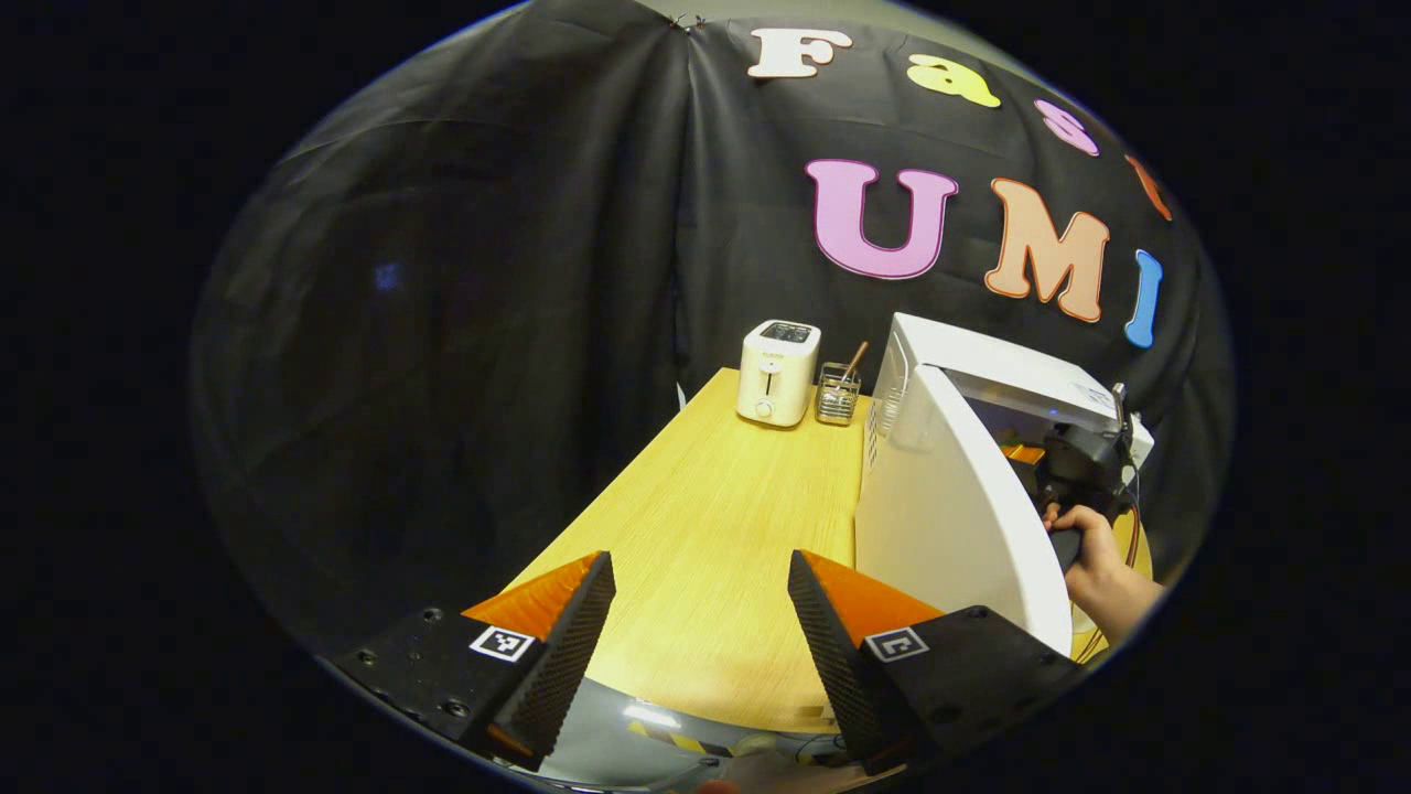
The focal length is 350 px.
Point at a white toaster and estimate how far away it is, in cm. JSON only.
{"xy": [777, 372], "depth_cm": 59.2}
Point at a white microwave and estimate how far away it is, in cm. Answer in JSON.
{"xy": [998, 369], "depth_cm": 30.8}
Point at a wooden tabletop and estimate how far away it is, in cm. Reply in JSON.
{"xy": [717, 518], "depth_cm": 42.7}
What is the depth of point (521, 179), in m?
0.365
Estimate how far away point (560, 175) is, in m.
0.419
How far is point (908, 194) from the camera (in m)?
0.532
